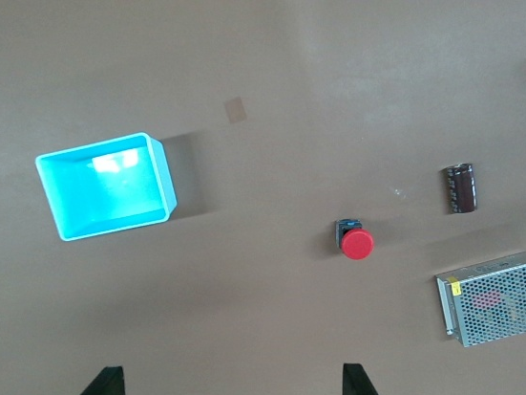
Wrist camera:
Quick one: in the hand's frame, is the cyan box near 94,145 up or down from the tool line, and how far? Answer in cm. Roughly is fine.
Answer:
up 14 cm
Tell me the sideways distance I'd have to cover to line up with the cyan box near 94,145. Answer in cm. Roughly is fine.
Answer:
left 19 cm
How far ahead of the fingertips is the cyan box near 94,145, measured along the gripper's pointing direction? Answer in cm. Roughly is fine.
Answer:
29 cm
